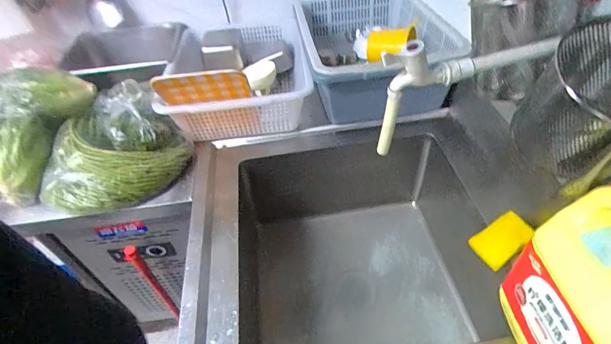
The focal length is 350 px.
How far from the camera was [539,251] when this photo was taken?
46.4 cm

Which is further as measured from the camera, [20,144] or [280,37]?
[280,37]

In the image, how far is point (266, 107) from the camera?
83.5 cm

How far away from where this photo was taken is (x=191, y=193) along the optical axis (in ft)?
2.745

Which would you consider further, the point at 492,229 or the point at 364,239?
the point at 364,239

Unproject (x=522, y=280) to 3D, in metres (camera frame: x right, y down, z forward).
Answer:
(0.314, 0.156, 0.511)

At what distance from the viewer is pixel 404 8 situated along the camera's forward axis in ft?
3.660

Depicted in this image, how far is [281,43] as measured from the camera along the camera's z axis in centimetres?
124.1

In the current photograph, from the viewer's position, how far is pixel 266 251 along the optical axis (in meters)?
0.979

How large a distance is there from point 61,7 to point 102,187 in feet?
2.208

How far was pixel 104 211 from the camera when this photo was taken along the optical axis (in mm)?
797

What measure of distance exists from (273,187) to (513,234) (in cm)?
58.7

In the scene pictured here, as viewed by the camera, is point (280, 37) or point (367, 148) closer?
point (367, 148)

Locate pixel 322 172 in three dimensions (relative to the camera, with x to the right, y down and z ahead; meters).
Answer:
(0.047, 0.002, 0.989)

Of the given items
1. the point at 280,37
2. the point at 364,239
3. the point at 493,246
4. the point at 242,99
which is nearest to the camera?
the point at 493,246

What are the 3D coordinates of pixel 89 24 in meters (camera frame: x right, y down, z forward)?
(-0.672, -0.459, 1.097)

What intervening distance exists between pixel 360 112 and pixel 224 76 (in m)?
0.384

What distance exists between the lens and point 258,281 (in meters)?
0.976

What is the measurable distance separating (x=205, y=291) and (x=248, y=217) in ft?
1.145

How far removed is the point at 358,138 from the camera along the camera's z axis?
93.1cm

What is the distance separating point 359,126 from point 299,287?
470 mm

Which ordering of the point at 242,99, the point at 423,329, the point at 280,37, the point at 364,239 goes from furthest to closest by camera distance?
the point at 280,37 > the point at 364,239 > the point at 423,329 > the point at 242,99

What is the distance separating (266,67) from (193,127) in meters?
0.275
